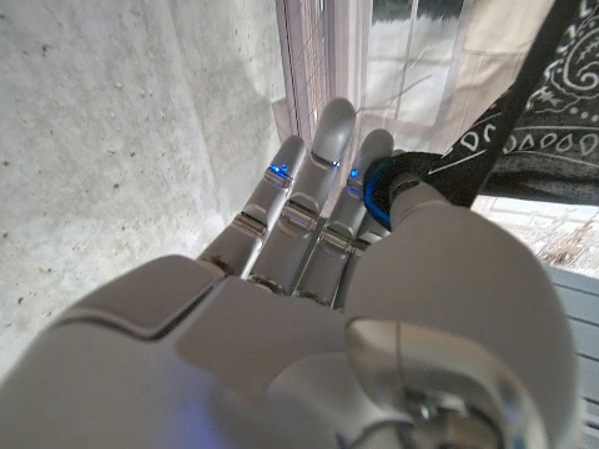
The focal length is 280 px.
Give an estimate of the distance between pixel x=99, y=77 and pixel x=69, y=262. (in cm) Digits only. 25.1
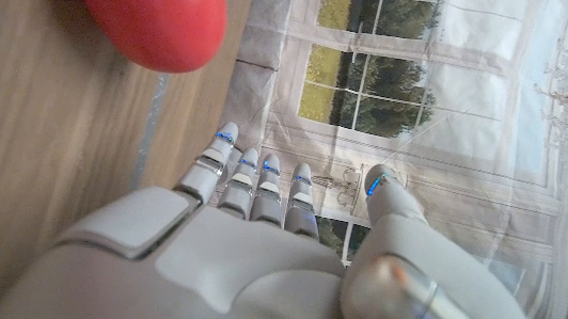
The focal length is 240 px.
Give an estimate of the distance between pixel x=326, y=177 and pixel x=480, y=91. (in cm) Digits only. 35.0
